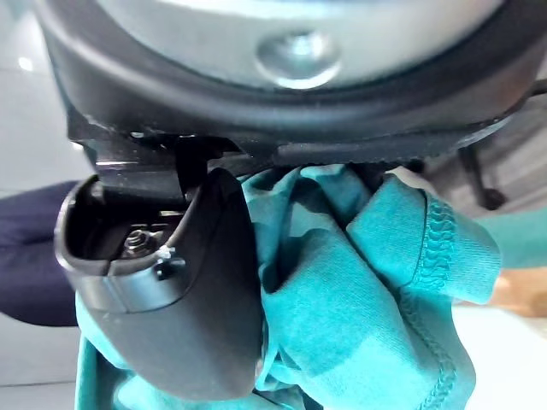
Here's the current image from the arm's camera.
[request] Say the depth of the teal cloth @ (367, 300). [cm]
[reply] 7.2 cm
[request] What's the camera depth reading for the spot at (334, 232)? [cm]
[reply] 8.0 cm
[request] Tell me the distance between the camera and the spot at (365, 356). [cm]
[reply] 7.1 cm
